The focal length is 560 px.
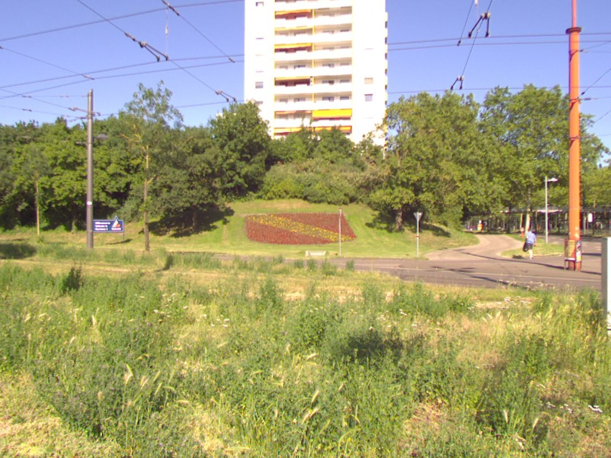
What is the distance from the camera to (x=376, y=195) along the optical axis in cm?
5373

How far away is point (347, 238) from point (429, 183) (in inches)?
318

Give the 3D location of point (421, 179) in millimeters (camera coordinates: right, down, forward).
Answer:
(9084, -3801, 44490)

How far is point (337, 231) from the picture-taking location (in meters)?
46.7

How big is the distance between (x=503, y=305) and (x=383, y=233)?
120 feet

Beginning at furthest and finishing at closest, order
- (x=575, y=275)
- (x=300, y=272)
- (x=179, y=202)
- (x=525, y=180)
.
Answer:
(x=525, y=180) → (x=179, y=202) → (x=575, y=275) → (x=300, y=272)

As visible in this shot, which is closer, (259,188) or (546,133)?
(259,188)

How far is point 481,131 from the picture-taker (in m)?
73.9

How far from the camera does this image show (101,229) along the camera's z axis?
44.5 meters

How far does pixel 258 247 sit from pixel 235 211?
11.0 m

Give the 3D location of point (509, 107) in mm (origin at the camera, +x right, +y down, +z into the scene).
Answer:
(26084, -15244, 72717)

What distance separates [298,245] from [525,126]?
43.7m

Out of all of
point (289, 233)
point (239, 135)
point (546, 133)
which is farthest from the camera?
point (546, 133)

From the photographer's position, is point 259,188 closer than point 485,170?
Yes

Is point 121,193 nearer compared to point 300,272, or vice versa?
point 300,272

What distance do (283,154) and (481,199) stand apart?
2581 centimetres

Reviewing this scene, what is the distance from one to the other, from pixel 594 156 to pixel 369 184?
3165 cm

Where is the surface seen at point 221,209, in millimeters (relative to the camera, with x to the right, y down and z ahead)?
(-7165, -1616, 46777)

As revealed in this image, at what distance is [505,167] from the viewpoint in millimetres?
73078

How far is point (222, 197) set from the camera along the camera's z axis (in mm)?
54456

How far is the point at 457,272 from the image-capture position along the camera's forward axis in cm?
2377

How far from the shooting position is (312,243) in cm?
4288

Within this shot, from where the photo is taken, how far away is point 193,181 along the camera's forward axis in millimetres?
44213
